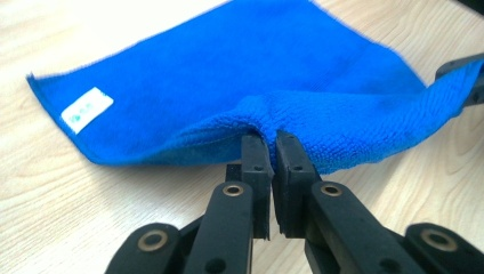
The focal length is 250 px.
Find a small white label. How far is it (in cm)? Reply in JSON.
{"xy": [93, 103], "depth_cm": 19.5}
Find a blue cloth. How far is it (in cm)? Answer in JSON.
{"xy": [263, 69], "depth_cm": 23.9}
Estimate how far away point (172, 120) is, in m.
0.197
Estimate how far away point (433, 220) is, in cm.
19.3
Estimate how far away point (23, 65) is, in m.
0.202
